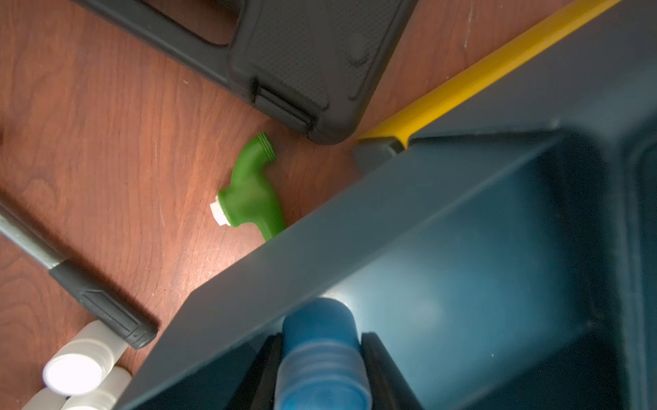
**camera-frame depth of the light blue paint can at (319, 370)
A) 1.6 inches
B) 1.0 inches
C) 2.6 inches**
C

